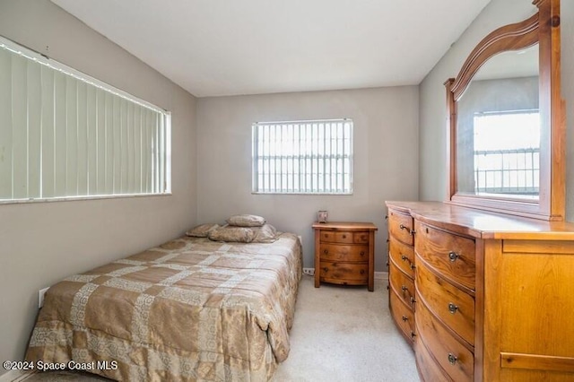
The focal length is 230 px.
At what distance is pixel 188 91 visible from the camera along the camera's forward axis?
331cm

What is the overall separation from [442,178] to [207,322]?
2.43 metres

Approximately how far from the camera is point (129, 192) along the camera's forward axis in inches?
94.2

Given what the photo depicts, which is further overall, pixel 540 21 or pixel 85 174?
pixel 85 174

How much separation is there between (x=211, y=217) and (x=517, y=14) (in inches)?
142

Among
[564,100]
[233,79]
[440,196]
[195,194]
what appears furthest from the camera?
[195,194]

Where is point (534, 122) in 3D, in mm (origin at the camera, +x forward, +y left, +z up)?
(1196, -1282, 355)

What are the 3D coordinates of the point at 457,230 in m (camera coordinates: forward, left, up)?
(0.98, -0.73, -0.17)

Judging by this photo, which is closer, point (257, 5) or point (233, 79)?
point (257, 5)

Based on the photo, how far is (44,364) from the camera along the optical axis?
150cm

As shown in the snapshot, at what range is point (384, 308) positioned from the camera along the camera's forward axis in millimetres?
2365

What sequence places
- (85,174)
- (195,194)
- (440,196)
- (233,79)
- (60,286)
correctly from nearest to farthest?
(60,286) → (85,174) → (440,196) → (233,79) → (195,194)

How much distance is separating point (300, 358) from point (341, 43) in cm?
263

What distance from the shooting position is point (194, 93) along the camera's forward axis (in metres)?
3.38

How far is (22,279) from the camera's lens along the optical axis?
1520mm

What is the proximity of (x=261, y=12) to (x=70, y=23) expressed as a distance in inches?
58.6

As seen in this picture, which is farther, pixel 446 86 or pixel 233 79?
pixel 233 79

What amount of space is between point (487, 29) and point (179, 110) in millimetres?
3243

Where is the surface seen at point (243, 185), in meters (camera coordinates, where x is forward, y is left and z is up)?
(3.42, 0.64, 0.09)

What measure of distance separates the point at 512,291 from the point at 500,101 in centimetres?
121

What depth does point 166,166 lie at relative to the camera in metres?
2.93

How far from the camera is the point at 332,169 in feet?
10.7

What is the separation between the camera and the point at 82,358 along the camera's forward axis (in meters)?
1.48
